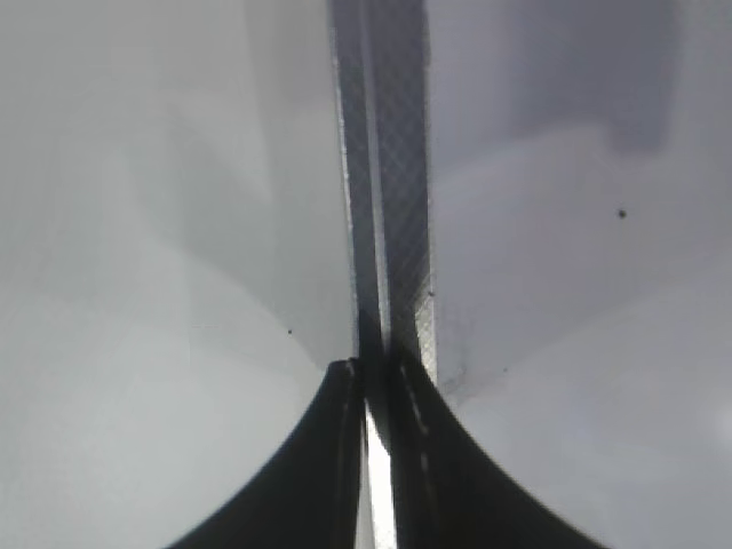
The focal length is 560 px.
Input: i need the depth for pixel (178, 112)
In cm, please. Digits only.
Output: 10.9
Input: how far away is pixel (50, 310) from the camera in this shot
In cm, please. Digits only.
Output: 12.4
Input: How far apart, point to point, are pixel (404, 387) and pixel (172, 238)? In cm, please. Digits only.
Output: 5.7
Input: Compare the depth of pixel (596, 427) and pixel (650, 199). Which is farther?
Output: pixel (596, 427)
Input: For pixel (527, 328) and pixel (404, 387), which is farther from the camera?
Output: pixel (527, 328)
